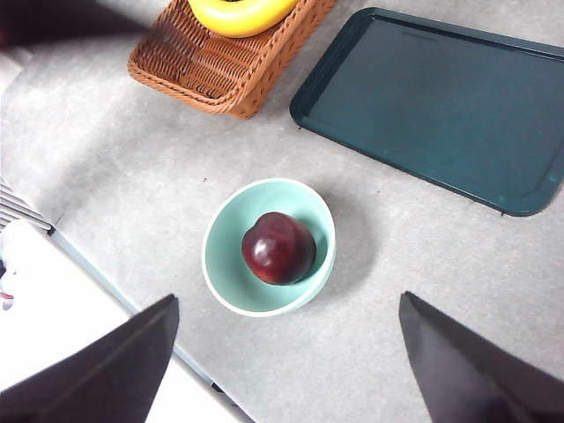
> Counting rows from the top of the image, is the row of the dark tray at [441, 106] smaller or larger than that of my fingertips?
Smaller
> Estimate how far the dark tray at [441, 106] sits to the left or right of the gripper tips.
Right: 0.145 metres
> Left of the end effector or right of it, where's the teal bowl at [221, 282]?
Left
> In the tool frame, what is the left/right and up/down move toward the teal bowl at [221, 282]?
Left: 0.059 metres and down: 0.110 metres
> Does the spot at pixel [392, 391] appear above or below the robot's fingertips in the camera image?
Below
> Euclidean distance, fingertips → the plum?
Approx. 0.199 metres
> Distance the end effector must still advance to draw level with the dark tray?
Approx. 0.286 metres
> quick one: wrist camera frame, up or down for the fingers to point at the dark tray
Up
